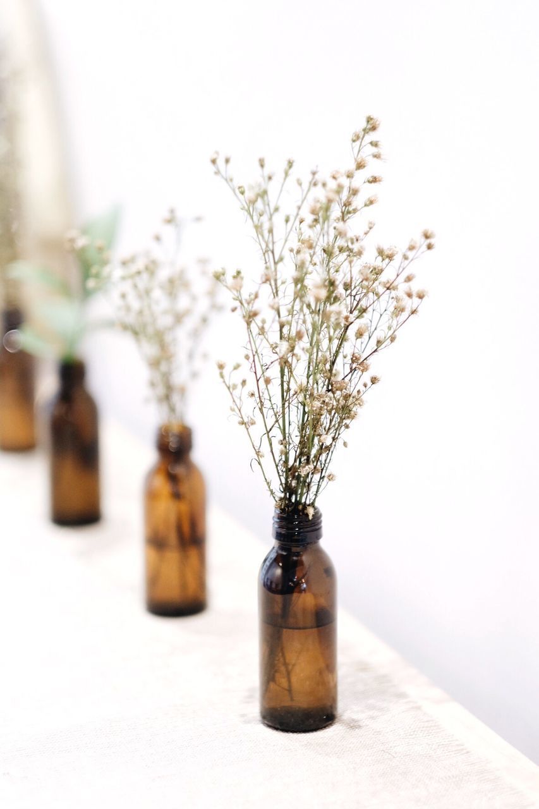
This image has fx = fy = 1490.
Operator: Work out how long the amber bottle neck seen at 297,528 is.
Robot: 28 millimetres
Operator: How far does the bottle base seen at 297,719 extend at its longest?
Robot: 43 millimetres
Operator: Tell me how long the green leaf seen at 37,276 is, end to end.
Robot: 54 millimetres
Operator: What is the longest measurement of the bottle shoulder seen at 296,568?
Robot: 43 millimetres
